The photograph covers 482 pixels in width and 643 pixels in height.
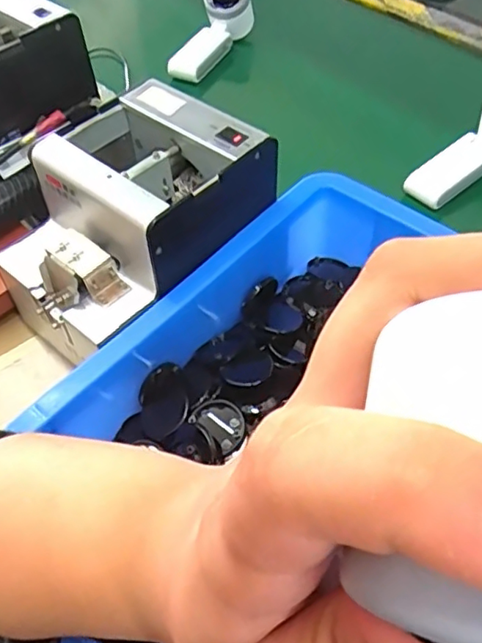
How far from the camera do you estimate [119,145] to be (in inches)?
18.21

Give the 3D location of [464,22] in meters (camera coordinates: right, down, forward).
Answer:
(0.313, -0.419, 0.821)

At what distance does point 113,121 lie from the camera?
17.42 inches

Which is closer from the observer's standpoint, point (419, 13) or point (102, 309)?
point (102, 309)

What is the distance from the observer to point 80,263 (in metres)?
0.399

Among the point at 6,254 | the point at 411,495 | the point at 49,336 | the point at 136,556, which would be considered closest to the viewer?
the point at 411,495

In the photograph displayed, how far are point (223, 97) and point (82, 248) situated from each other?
18.45 inches

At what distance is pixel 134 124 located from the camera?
1.494 ft

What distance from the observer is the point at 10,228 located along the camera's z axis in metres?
0.506

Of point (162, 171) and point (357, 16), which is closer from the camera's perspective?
point (162, 171)

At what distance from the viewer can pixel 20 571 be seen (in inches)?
7.87

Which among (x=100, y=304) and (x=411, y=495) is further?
(x=100, y=304)

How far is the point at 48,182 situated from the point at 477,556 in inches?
16.08

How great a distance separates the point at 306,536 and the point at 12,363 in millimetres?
426

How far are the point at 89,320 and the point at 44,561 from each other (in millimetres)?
237

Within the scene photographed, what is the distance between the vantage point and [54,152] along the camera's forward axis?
402 millimetres

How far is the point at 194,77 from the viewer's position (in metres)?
0.718

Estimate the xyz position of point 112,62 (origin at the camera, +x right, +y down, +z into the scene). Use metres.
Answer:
(-0.172, -0.346, 0.777)

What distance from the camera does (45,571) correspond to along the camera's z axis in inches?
7.73

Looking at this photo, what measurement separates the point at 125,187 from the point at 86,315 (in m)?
0.095

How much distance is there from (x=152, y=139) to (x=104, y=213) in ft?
0.332

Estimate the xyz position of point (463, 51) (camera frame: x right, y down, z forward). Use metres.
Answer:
(0.294, -0.356, 0.774)

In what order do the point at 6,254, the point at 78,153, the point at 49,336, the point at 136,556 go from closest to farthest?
the point at 136,556 < the point at 78,153 < the point at 6,254 < the point at 49,336
